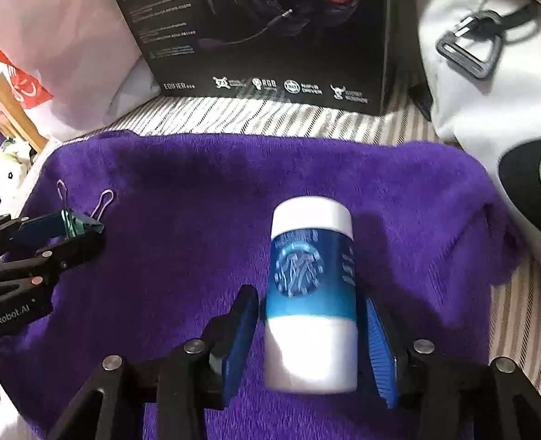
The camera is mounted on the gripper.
What is the distance between the camera and the surface at (x=535, y=156)? Round it. Write numbers in words.
=> eight centimetres
Roughly how far is the surface at (x=422, y=101) from the surface at (x=135, y=52) in the actual scene? Round it. Write numbers in words.
=> twenty-five centimetres
Estimate how far from the lens the surface at (x=408, y=48) is. Round it. Write numbers in words.
=> fifteen centimetres
How far from the surface at (x=408, y=48) is the surface at (x=236, y=414)? Round it. Write numbers in words.
=> twenty-four centimetres
